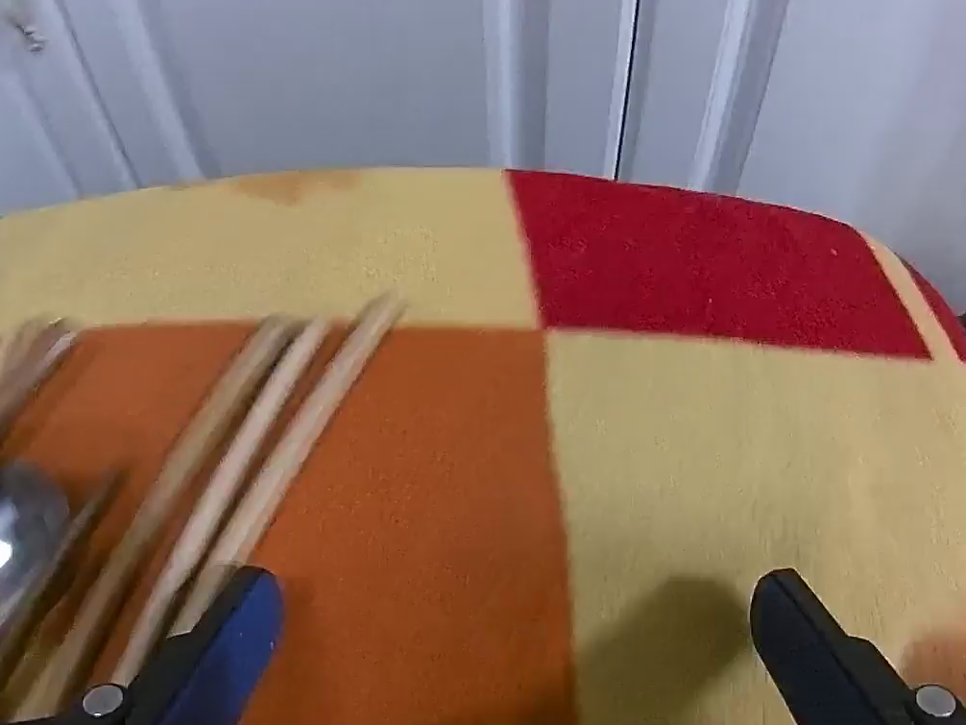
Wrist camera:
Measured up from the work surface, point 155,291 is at 0.0 cm.
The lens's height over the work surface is 14.6 cm.
